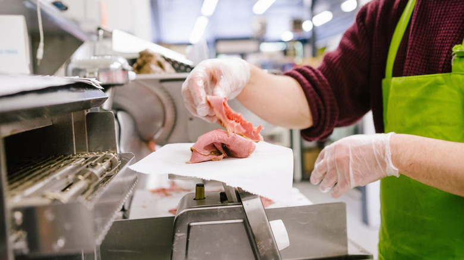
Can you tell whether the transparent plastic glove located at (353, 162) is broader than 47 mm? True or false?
true
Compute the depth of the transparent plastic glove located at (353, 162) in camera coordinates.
~795 mm
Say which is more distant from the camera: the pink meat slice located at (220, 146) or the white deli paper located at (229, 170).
the pink meat slice
